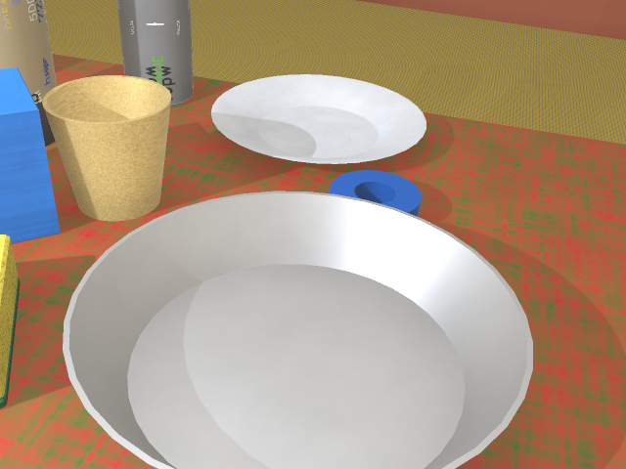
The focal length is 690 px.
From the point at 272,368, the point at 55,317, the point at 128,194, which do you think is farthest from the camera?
the point at 128,194

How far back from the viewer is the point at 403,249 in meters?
0.449

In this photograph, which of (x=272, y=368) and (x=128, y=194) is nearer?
(x=272, y=368)

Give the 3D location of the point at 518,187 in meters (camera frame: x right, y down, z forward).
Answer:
(0.173, -0.040, 0.583)

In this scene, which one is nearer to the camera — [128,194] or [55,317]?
[55,317]

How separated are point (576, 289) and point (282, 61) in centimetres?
247.5

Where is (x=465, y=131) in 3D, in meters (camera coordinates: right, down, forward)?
(0.147, -0.099, 0.670)

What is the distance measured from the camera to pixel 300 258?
0.467m

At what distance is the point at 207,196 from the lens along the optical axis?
0.541m

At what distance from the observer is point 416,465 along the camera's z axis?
0.335m

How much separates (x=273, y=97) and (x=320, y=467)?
435 mm

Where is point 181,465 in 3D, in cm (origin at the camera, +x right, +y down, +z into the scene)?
(-6.2, 10.9, 32.8)

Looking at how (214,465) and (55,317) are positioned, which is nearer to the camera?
(214,465)

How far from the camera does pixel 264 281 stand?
449 mm

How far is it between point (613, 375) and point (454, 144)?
0.298 metres

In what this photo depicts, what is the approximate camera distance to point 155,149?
0.486 m

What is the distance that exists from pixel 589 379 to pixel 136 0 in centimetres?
48.0

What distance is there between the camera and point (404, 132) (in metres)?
0.628

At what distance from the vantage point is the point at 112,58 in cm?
273.1

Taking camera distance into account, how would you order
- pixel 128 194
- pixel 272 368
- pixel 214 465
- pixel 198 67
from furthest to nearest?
pixel 198 67, pixel 128 194, pixel 272 368, pixel 214 465

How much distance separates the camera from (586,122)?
2.461m

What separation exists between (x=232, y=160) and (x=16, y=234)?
19.0cm

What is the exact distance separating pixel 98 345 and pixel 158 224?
0.308ft
